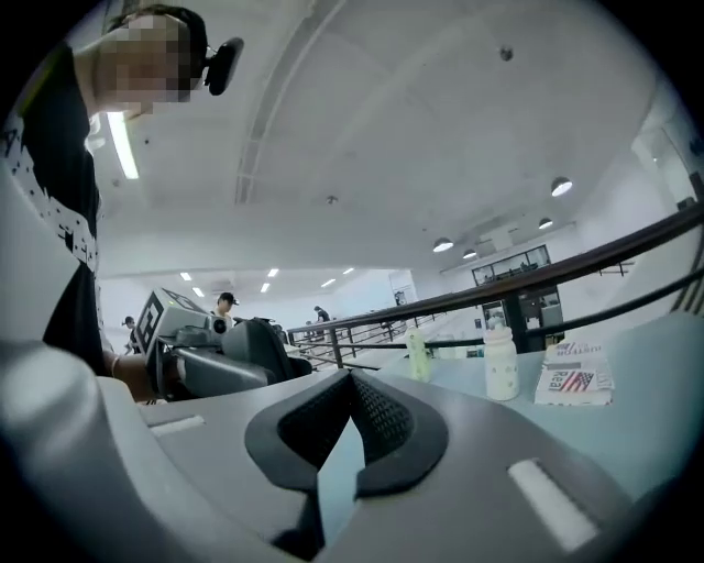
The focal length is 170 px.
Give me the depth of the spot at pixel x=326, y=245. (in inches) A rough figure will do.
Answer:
Approx. 146 in.
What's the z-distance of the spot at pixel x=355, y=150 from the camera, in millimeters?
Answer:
Approx. 2383 mm.
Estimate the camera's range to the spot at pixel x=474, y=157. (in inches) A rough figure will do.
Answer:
Approx. 100 in.
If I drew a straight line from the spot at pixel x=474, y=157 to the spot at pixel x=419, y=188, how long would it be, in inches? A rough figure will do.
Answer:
Approx. 56 in.
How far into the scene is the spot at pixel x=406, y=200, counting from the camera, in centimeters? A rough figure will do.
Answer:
Approx. 380 cm.
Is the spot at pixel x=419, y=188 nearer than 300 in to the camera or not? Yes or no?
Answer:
Yes.
